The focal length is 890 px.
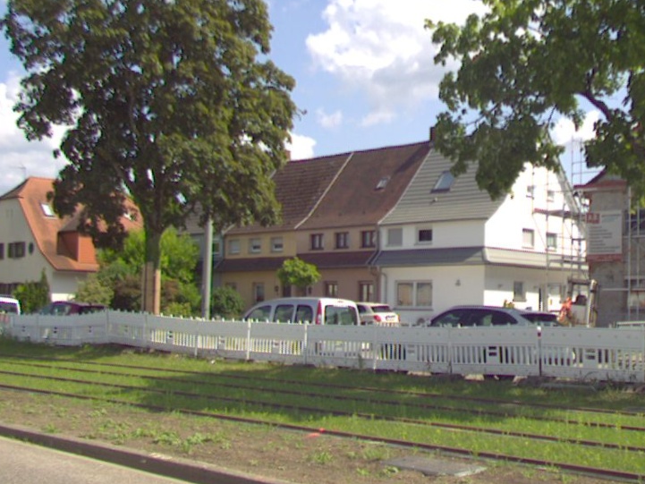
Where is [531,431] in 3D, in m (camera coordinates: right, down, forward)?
(2.55, 2.25, 10.60)

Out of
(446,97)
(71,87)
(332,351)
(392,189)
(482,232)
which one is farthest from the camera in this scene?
(392,189)

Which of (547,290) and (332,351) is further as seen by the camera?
(547,290)

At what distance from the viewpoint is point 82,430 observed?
10754mm

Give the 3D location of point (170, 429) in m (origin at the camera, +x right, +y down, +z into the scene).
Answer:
(-1.83, 2.23, 11.07)

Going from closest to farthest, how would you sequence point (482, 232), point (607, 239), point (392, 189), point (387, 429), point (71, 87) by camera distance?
point (387, 429) → point (71, 87) → point (607, 239) → point (482, 232) → point (392, 189)

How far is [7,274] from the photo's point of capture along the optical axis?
6452 centimetres

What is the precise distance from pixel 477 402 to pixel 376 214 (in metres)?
32.1

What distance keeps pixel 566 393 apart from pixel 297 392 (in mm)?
4855

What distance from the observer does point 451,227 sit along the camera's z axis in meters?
41.4

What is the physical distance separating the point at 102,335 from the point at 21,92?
26.1 feet

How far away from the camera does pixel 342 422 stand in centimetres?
1193

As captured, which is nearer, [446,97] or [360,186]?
[446,97]

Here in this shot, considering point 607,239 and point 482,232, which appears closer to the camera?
point 607,239

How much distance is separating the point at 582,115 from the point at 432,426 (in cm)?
1098

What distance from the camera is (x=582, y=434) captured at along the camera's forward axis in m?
10.6

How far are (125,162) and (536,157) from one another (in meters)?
14.1

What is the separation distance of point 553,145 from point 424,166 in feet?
88.6

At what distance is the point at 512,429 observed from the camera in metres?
11.2

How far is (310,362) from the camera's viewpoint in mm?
20829

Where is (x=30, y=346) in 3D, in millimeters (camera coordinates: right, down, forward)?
(-9232, 3281, 29569)

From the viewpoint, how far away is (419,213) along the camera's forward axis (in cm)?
4396

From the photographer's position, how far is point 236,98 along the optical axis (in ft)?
102
